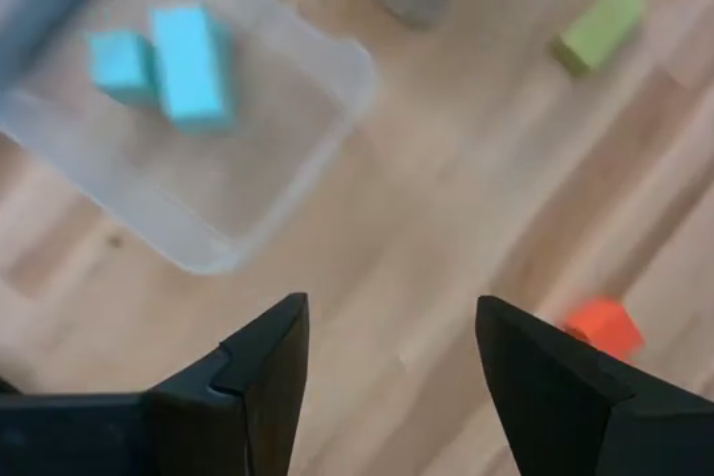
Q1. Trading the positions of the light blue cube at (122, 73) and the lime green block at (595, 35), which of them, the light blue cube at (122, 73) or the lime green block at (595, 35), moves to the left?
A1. the lime green block

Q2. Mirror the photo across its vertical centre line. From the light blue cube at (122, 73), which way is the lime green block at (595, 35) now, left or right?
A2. left

